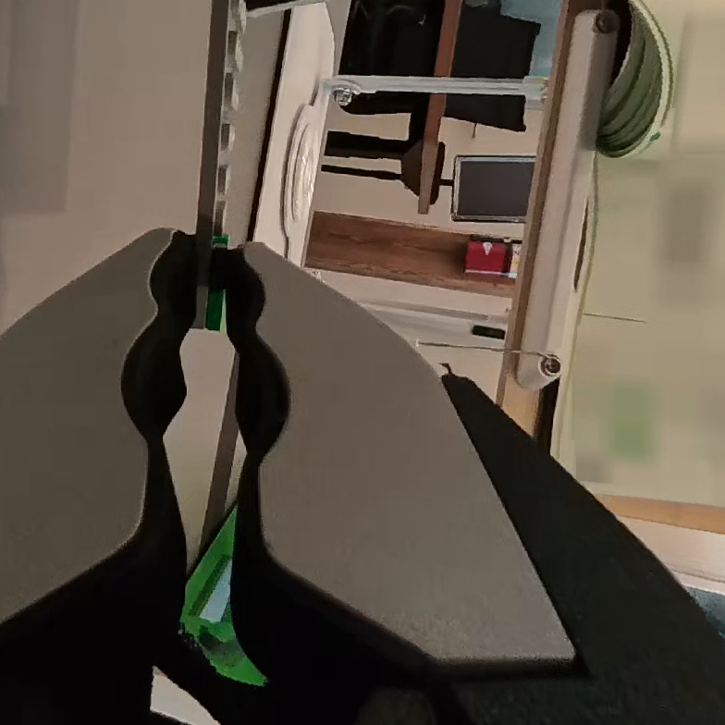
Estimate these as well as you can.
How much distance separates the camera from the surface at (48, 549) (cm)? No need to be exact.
approx. 7 centimetres
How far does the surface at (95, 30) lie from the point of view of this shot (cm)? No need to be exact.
approx. 18 centimetres
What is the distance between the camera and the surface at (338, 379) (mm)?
approx. 96 millimetres
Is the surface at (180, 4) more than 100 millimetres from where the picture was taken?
yep
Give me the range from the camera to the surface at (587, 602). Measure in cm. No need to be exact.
approx. 8 centimetres
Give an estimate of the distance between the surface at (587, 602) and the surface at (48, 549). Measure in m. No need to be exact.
approx. 0.05 metres
